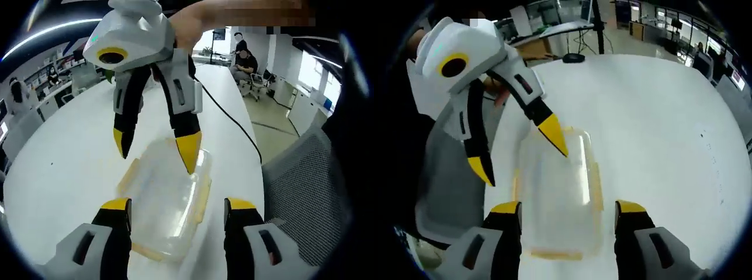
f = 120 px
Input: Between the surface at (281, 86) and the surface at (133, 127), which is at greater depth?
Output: the surface at (281, 86)
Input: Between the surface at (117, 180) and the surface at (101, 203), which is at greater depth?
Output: the surface at (117, 180)
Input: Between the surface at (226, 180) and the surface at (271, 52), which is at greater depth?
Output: the surface at (271, 52)
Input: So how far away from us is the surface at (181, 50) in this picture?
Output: about 0.092 meters
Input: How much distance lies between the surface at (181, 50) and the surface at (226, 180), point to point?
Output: about 0.236 meters
